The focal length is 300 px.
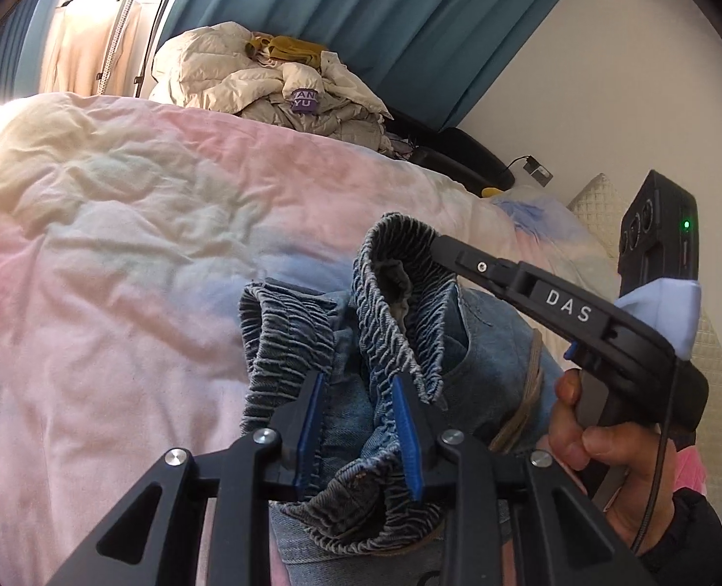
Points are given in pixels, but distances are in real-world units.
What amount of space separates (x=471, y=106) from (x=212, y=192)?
6.333 ft

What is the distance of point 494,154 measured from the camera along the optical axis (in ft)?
4.761

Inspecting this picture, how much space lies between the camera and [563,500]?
49mm

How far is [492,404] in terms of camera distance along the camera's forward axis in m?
0.194

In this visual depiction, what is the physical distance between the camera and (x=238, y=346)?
19.4cm

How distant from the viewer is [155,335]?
164mm

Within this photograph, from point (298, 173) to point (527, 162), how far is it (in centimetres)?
143.9

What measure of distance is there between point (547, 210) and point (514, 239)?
0.352 m

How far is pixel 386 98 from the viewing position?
1.408 metres

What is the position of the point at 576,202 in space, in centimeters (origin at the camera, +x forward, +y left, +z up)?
(104.6, -97.0, 41.5)

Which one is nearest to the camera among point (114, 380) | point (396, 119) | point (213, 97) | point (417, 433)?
point (417, 433)

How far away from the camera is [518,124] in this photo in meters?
1.356

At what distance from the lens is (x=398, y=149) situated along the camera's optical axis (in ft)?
4.440

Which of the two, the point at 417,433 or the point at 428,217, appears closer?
the point at 417,433

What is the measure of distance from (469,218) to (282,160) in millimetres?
413

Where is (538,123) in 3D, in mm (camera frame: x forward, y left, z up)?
(1249, -985, 949)

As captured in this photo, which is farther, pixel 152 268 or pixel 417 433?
pixel 152 268

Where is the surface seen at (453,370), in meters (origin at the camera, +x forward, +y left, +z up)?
(0.200, -0.066, -0.054)

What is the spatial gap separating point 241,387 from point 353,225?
24.9cm

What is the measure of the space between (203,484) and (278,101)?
0.992 metres

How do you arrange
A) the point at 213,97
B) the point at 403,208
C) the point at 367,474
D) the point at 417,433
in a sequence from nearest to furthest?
the point at 417,433
the point at 367,474
the point at 403,208
the point at 213,97

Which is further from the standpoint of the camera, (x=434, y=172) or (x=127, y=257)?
(x=434, y=172)

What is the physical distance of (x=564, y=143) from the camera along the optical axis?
114.0 centimetres
